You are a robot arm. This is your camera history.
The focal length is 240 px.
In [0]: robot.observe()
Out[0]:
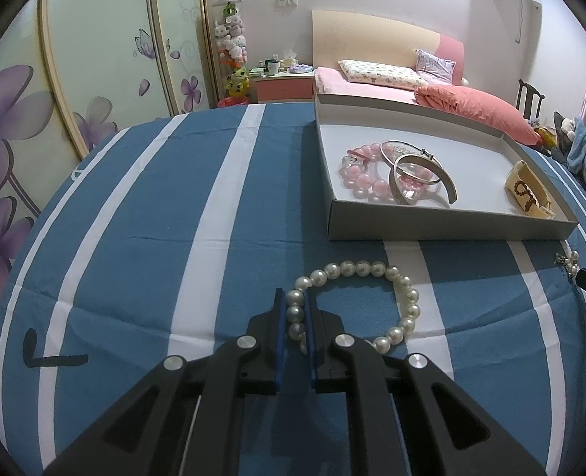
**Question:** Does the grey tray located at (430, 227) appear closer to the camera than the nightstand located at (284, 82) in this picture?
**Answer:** Yes.

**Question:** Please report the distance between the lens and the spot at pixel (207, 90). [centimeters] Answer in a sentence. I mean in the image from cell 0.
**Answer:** The range from the camera to the spot at pixel (207, 90) is 163.4cm.

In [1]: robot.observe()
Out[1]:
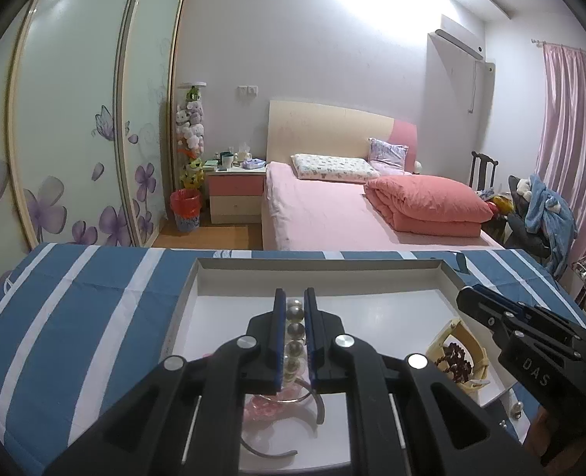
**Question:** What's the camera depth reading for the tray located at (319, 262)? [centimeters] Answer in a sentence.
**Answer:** Looking through the camera, the tray located at (319, 262) is about 26.9cm away.

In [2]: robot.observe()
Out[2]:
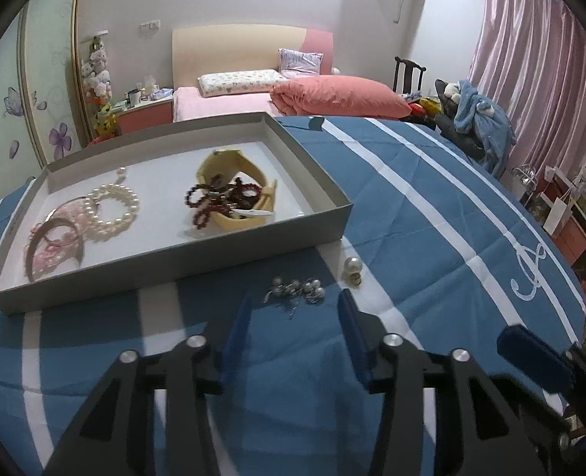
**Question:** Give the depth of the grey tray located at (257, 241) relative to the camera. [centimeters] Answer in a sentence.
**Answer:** The depth of the grey tray located at (257, 241) is 14.3cm.

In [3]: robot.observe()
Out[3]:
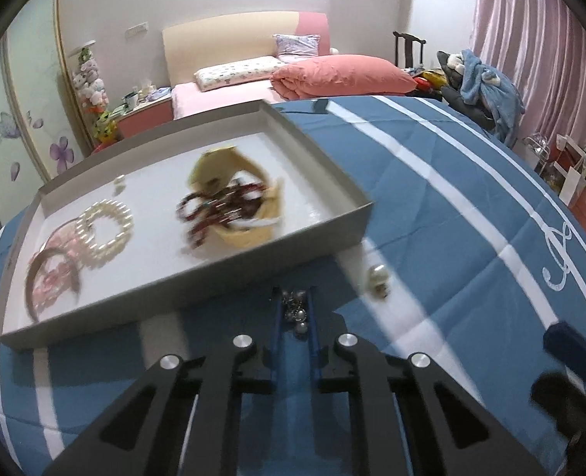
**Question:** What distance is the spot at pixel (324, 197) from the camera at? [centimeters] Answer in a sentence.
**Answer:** Judging by eye, the spot at pixel (324, 197) is 17.5cm from the camera.

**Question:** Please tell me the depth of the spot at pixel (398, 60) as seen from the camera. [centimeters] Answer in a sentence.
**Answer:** Judging by eye, the spot at pixel (398, 60) is 173.6cm from the camera.

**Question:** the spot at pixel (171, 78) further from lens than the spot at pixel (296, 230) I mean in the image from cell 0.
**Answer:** Yes.

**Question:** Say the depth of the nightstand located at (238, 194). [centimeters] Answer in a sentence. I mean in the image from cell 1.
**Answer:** The scene depth at the nightstand located at (238, 194) is 181.9cm.

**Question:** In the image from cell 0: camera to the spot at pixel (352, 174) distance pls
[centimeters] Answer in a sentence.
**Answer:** The spot at pixel (352, 174) is at a depth of 18.7cm.

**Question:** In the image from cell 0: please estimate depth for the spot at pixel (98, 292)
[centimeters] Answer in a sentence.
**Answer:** Looking through the camera, the spot at pixel (98, 292) is about 13.1cm away.

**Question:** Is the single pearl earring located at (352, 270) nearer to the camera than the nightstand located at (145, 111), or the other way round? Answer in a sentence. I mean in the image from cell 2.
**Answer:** Comparing the nightstand located at (145, 111) with the single pearl earring located at (352, 270), the nearer to the camera is the single pearl earring.

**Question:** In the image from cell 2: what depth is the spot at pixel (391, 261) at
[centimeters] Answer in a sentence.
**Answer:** Relative to the camera, the spot at pixel (391, 261) sits at a depth of 17.4cm.

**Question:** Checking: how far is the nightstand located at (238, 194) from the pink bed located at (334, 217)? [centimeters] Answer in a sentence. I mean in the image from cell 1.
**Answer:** distance from the nightstand located at (238, 194) to the pink bed located at (334, 217) is roughly 92.9cm

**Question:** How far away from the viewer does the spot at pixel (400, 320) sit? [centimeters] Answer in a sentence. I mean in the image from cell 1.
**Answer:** The scene depth at the spot at pixel (400, 320) is 23.4cm.

